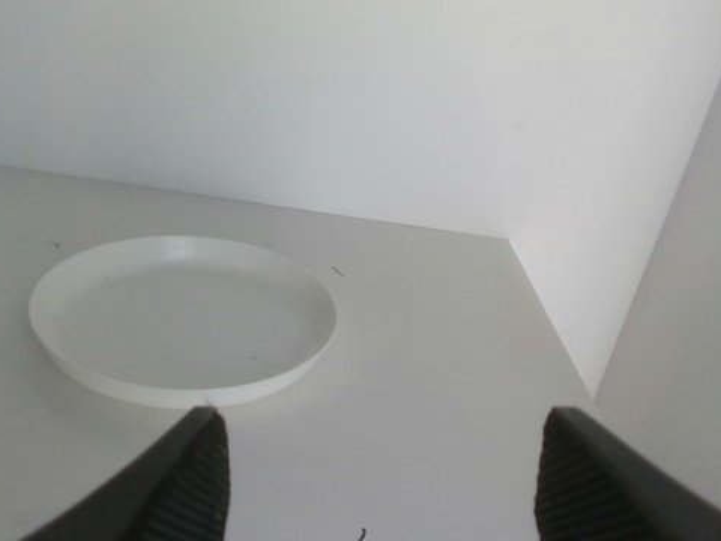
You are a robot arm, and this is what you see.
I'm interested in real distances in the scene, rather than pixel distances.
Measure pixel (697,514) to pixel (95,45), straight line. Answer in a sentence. Pixel (95,45) lies at a distance from pixel (697,514) of about 60.1 cm.
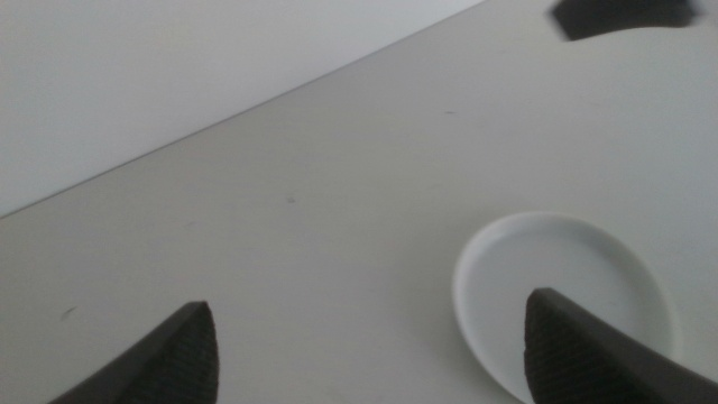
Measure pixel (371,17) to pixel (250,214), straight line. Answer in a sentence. Pixel (250,214) lies at a distance from pixel (371,17) of about 29.1 cm.
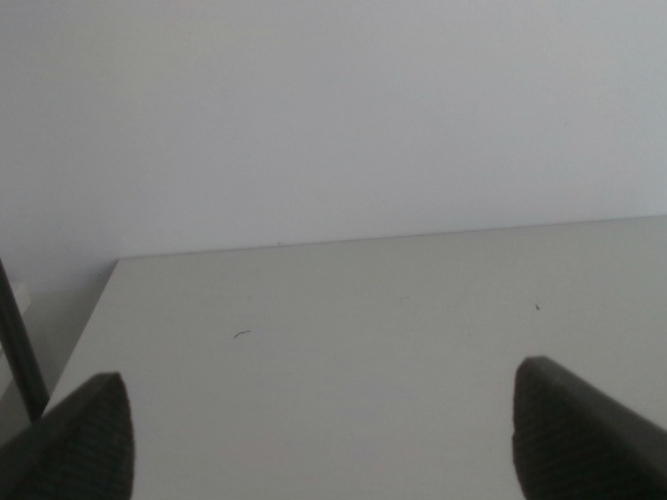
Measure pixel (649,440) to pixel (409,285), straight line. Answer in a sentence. Pixel (409,285) lies at a distance from pixel (649,440) of about 51.5 cm.
